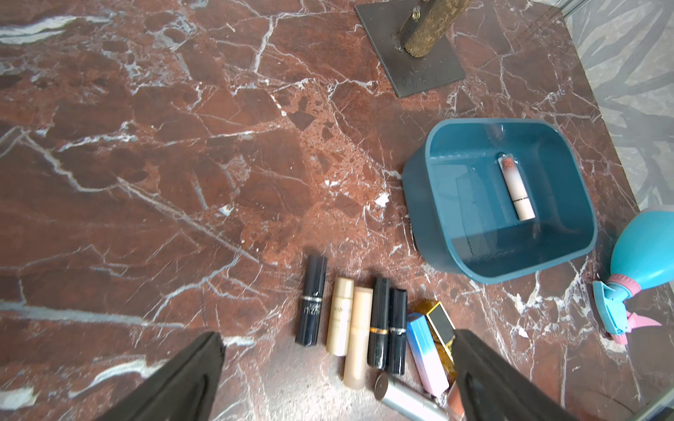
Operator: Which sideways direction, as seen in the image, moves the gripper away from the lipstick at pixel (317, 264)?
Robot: right
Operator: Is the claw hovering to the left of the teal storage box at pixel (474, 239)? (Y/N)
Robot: Y
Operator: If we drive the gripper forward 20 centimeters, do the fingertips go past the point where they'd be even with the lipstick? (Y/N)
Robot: Y
